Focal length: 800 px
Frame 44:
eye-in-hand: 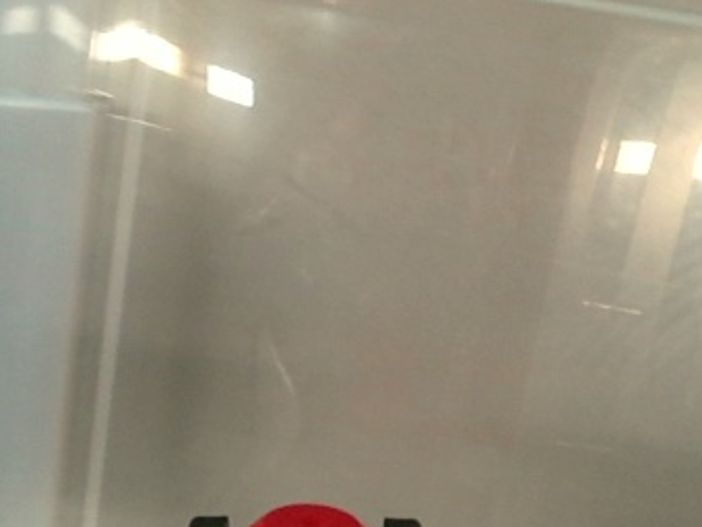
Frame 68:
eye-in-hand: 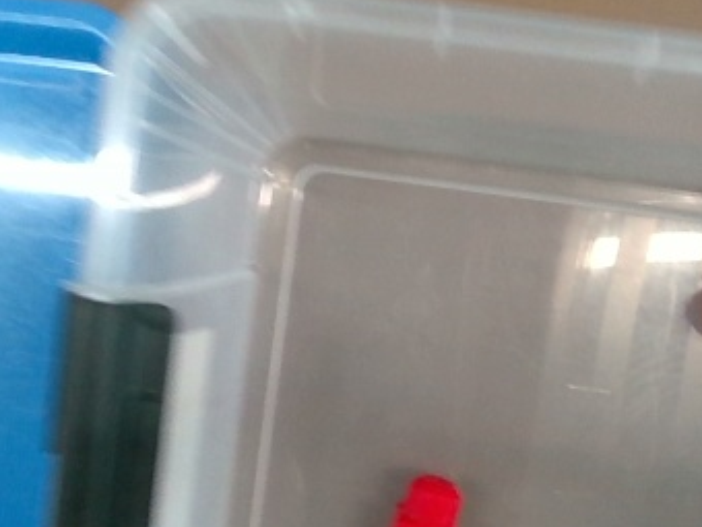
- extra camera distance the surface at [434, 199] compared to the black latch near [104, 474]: 6.6 in
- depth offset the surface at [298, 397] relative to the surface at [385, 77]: 5.6 in
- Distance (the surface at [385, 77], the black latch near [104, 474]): 6.1 in
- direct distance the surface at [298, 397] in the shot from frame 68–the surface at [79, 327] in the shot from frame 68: 7.5 in
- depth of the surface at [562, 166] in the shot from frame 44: 10.1 in
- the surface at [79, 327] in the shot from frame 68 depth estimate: 9.4 in
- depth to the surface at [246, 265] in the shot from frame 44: 10.8 in
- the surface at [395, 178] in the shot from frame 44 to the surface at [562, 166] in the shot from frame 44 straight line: 2.1 in
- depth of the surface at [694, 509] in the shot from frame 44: 10.6 in
